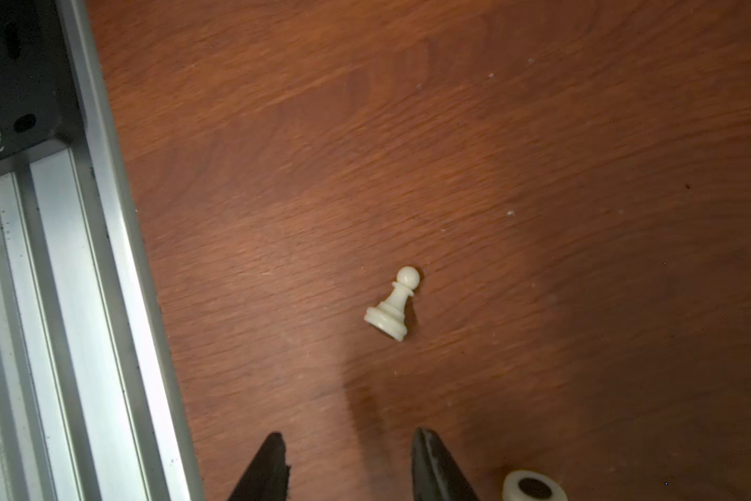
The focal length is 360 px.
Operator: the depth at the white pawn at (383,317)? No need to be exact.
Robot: 13 cm
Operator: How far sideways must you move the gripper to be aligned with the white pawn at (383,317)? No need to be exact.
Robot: right by 1 cm
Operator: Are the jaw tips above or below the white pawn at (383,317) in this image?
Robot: below
